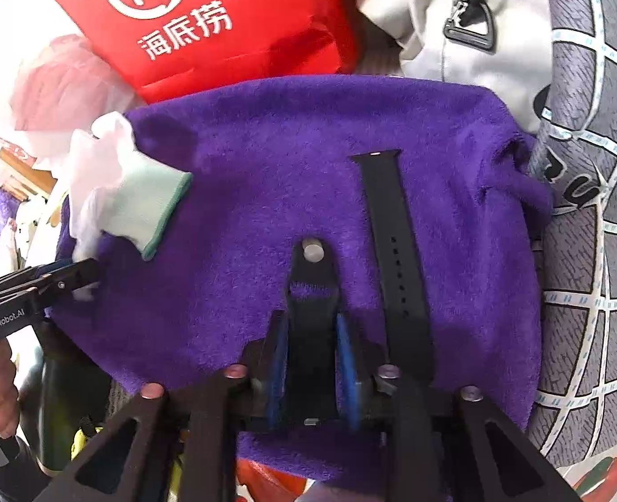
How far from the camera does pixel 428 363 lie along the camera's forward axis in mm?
111

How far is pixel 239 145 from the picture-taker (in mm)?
191

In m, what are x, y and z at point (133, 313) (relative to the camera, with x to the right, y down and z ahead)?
(-0.125, 0.045, 0.164)

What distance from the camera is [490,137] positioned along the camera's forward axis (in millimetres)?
104

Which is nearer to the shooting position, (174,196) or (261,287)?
(261,287)

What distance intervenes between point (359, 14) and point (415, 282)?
20.3 centimetres

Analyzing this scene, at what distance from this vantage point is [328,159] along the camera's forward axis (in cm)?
16.5

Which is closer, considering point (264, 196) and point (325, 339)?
point (325, 339)

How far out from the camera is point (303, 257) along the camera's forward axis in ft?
0.47

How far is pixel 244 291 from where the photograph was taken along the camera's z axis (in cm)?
14.9

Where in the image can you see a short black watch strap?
[313, 298]

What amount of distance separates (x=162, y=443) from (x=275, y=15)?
217mm

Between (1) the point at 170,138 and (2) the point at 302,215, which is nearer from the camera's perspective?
(2) the point at 302,215

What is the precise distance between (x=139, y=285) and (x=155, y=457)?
159 millimetres

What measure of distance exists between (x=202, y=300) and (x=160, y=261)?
0.05 m

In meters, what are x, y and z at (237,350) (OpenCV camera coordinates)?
(-0.038, 0.054, 0.138)

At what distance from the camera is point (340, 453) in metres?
0.09

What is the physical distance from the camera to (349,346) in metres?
0.09
